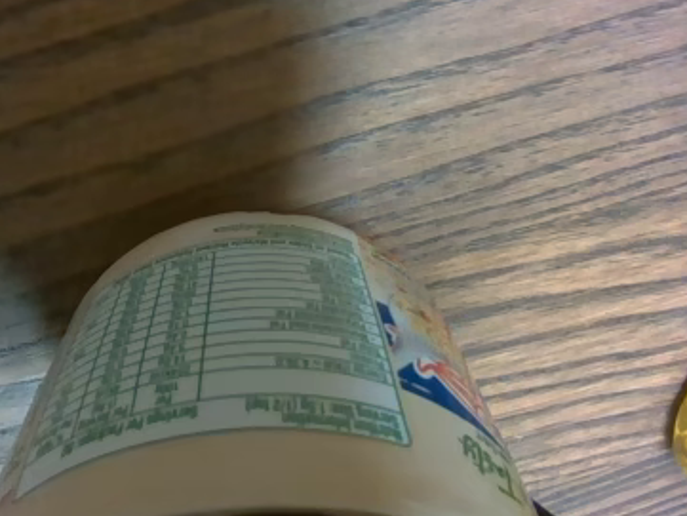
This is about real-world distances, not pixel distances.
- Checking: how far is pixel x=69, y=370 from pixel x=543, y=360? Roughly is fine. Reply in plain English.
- distance from pixel x=69, y=370 to pixel x=543, y=360 is roughly 4 inches
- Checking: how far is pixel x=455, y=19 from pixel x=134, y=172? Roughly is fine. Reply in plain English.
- distance from pixel x=455, y=19 to pixel x=134, y=172 is roughly 2 inches
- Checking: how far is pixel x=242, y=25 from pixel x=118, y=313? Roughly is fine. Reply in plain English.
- distance from pixel x=242, y=25 to pixel x=118, y=313 is roughly 2 inches
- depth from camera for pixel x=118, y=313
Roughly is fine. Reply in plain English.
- The distance from the camera to pixel x=118, y=313 is 3 inches.
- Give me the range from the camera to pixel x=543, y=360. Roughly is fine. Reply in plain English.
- Pixel x=543, y=360 lies at roughly 5 inches from the camera.
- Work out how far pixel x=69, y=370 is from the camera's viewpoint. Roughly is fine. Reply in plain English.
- Pixel x=69, y=370 lies at roughly 3 inches from the camera.
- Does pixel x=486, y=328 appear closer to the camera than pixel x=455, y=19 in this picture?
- nope
